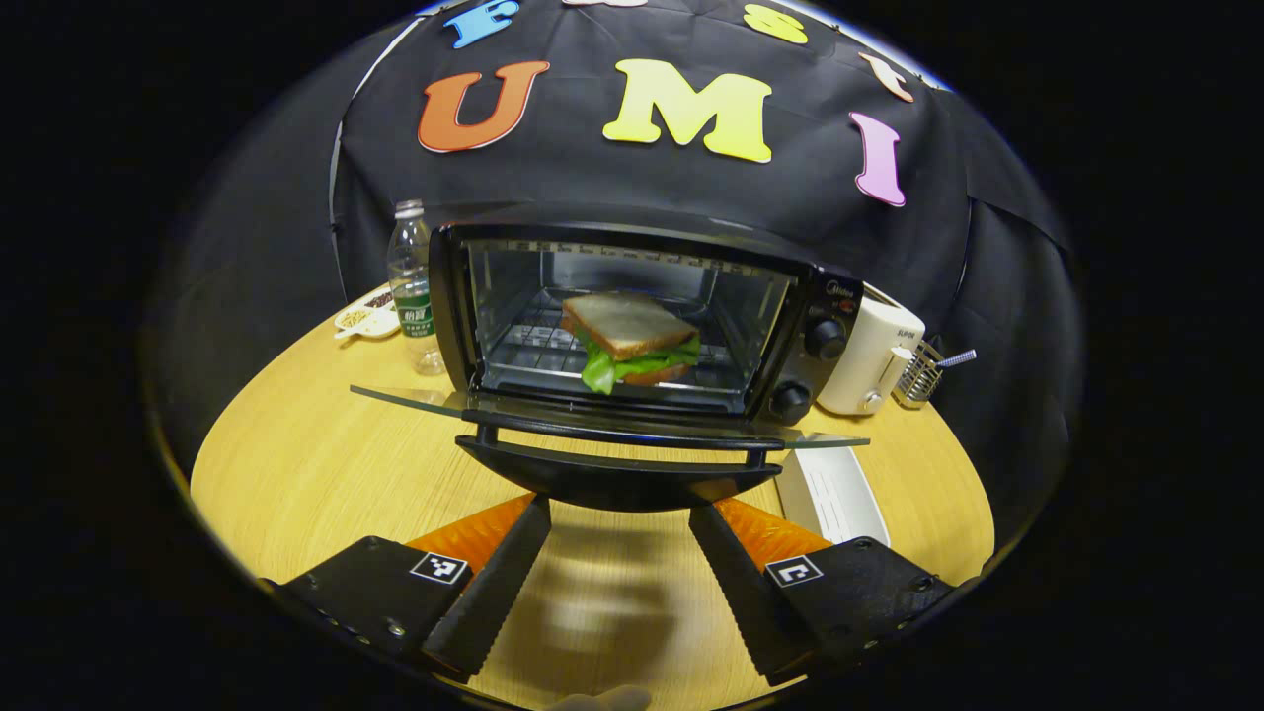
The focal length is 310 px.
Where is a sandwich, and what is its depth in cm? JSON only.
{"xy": [643, 344], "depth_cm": 24.4}
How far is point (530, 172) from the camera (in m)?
0.493
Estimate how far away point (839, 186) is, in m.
0.477
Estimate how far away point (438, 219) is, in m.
0.529
